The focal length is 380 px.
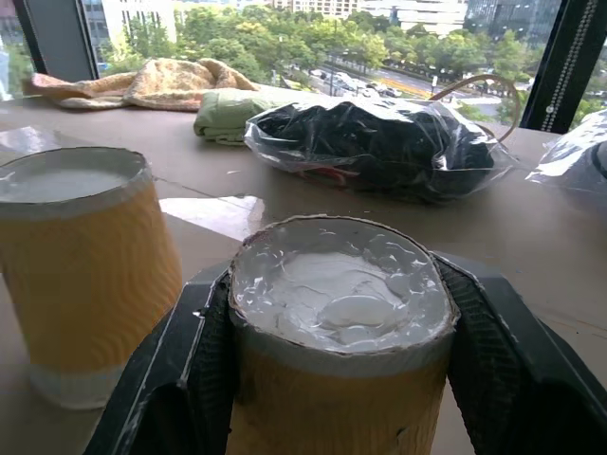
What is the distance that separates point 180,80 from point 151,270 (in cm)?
51.9

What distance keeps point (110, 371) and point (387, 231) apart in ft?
0.373

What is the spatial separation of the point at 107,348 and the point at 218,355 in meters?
0.087

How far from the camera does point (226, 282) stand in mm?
84

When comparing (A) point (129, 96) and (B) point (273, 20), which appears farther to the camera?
(B) point (273, 20)

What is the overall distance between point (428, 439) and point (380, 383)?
28mm

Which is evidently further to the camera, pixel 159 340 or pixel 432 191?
pixel 432 191

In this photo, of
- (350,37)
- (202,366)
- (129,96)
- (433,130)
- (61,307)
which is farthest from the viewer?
(350,37)

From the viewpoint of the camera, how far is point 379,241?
99 mm

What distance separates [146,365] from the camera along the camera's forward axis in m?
0.061

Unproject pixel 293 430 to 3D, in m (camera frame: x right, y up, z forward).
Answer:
(-0.001, -0.040, 0.073)

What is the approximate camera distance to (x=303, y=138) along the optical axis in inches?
11.21

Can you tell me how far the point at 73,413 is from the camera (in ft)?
0.450

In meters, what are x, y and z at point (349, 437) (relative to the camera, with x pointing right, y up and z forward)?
(0.010, -0.041, 0.073)

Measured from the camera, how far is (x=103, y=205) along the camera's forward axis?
122mm

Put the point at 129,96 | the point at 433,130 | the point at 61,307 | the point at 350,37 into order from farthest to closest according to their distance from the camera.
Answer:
the point at 350,37 → the point at 129,96 → the point at 433,130 → the point at 61,307

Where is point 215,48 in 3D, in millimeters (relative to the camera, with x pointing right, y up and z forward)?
(-270, 570, 1192)

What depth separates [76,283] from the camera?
0.415 feet

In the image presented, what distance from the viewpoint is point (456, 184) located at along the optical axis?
0.868ft

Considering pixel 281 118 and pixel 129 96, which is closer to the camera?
pixel 281 118

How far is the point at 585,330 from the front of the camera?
17.8 centimetres

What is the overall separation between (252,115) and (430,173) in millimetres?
206

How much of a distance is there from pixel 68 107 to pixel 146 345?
57.3 centimetres
